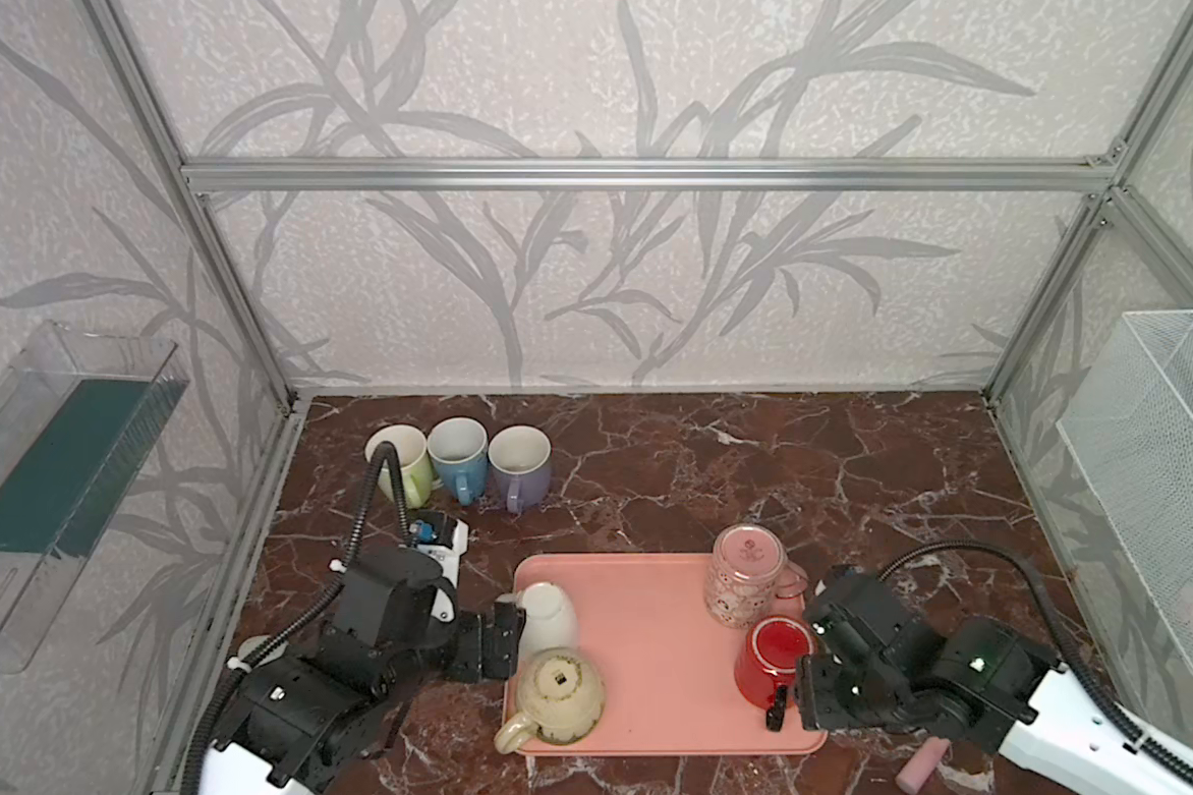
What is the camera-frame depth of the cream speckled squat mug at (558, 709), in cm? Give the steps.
Opposite edges: (518, 695), (598, 723)
True size ≈ 9.4 cm
Apparent size = √((598 − 518)² + (723 − 695)²) = 85 px
Focal length ≈ 750 px
Distance = focal length × true size ÷ apparent size = 750 × 9.4 ÷ 85 = 82.9 cm
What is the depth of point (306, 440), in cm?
118.1
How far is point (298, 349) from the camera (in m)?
1.206
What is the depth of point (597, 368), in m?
1.254
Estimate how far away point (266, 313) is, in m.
1.151
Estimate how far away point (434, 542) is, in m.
0.645
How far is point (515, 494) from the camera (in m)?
1.028
